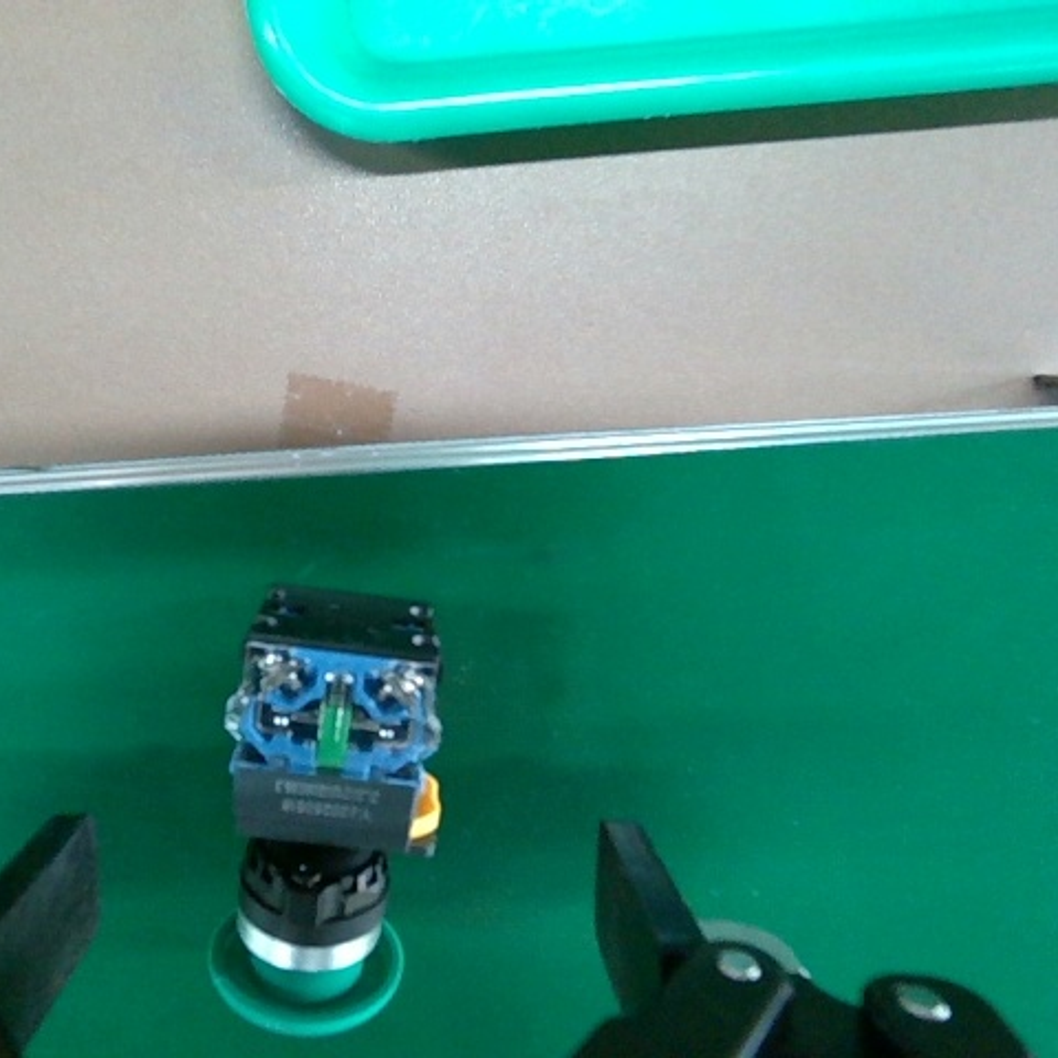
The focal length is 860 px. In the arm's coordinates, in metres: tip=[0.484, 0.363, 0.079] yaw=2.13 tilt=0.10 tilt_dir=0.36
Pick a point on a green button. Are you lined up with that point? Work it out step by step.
Green button: pixel (333, 739)
Spot straight below the gripper: (355, 843)
Gap right in the picture ≈ 0.000 m
Gap up in the picture ≈ 0.036 m
Picture right, in the arm's axes = (cos(yaw), sin(yaw)) = (cos(2.13), sin(2.13)) = (-0.531, 0.848)
Picture up, in the arm's axes = (-sin(yaw), cos(yaw)) = (-0.848, -0.531)
Move = gap right × picture right + gap up × picture up = 0.000 × (-0.531, 0.848) + 0.036 × (-0.848, -0.531) = (-0.031, -0.019) m
Goal = tip + move = (0.484, 0.363) + (-0.031, -0.019) = (0.453, 0.344) m
Distance to move = √((-0.031)² + (-0.019)²) = 0.036 m
Lined up (within 0.02 m)? 0.036 ≥ 0.02, so no
